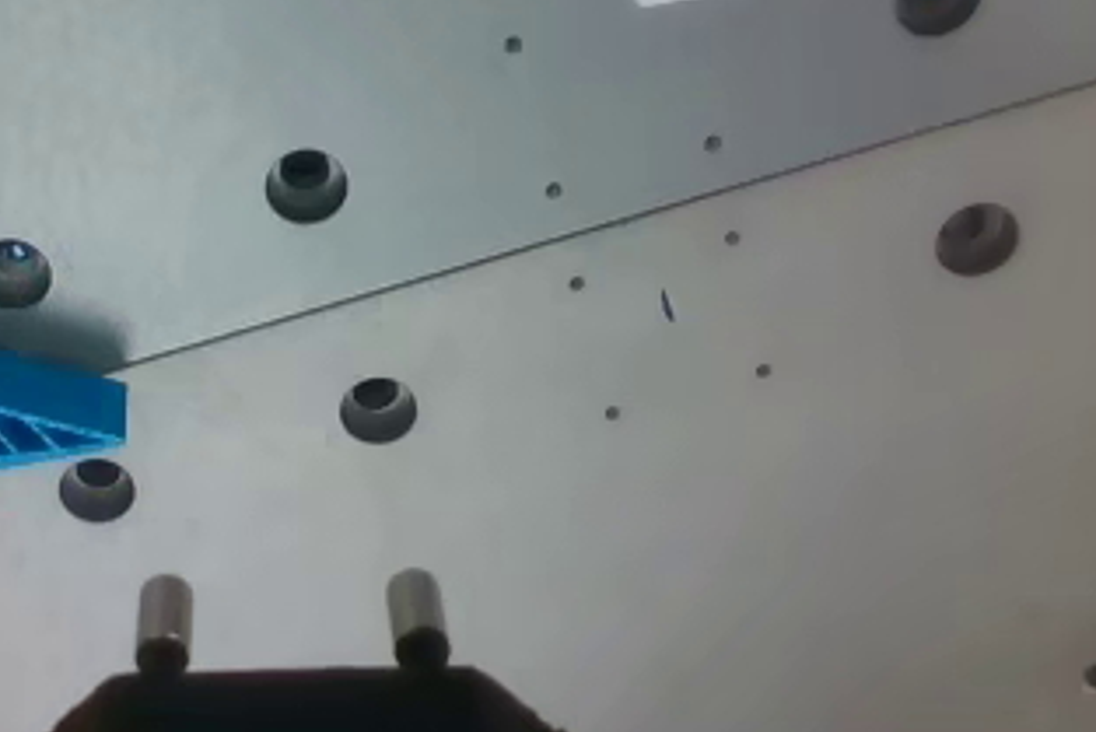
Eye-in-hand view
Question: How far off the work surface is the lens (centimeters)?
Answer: 43.2

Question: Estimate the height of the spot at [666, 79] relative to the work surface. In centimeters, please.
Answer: 0.0

